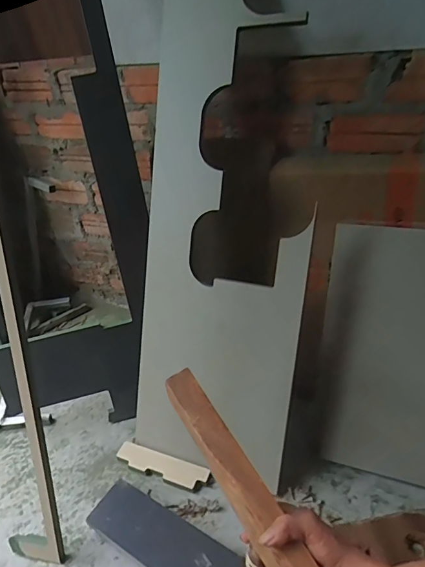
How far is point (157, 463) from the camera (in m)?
0.840
